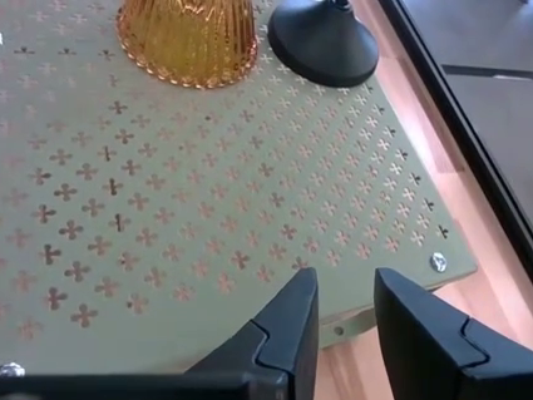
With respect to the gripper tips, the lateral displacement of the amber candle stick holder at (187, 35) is 2.7 in to the left.
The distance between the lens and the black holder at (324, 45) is 8.8 in.
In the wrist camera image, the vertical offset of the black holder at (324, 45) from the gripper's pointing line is 2.7 in up.
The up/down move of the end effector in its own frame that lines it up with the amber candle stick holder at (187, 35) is 2.8 in up.
